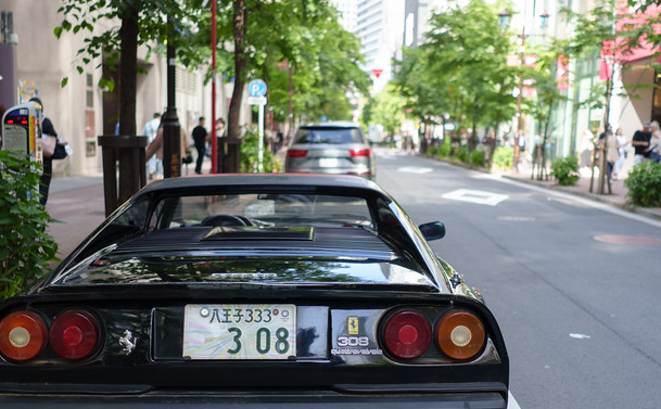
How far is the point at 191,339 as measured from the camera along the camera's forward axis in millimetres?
3080

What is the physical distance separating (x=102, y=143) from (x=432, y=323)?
7.01m

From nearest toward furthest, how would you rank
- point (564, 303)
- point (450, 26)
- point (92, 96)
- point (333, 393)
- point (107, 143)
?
point (333, 393), point (564, 303), point (107, 143), point (92, 96), point (450, 26)

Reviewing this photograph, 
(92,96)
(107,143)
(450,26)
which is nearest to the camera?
(107,143)

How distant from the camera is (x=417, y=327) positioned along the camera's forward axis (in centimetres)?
313

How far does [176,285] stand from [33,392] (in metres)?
0.62

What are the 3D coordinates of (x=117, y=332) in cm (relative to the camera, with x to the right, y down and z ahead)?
(-73, 44, 311)

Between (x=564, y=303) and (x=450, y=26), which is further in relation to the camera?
(x=450, y=26)

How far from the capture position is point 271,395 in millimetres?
3046

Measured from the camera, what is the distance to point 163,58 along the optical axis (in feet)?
122

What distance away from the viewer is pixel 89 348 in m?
3.12

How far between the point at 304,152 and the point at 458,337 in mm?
15077

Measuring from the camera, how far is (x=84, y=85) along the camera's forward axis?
2847 centimetres

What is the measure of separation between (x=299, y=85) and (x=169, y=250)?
4141 centimetres

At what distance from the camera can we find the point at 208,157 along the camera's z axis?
37142 mm

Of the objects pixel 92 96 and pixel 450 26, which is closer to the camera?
pixel 92 96

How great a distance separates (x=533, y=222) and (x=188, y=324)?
522 inches

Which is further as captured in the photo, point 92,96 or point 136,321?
point 92,96

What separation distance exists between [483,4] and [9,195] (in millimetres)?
35282

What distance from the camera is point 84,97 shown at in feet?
93.1

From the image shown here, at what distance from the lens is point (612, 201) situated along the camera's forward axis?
21307 millimetres

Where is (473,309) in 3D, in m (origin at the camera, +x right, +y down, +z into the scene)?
(0.51, 0.38, 3.21)

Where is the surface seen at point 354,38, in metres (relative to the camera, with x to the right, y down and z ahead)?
(1.02, -7.01, 38.82)
